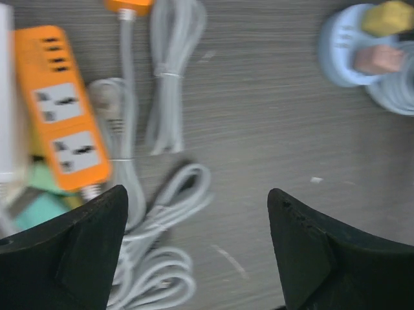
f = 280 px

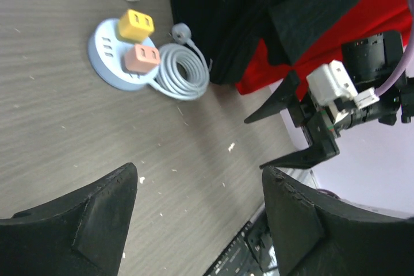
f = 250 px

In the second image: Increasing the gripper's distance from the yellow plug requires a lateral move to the right.
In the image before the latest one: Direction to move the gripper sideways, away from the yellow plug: left.
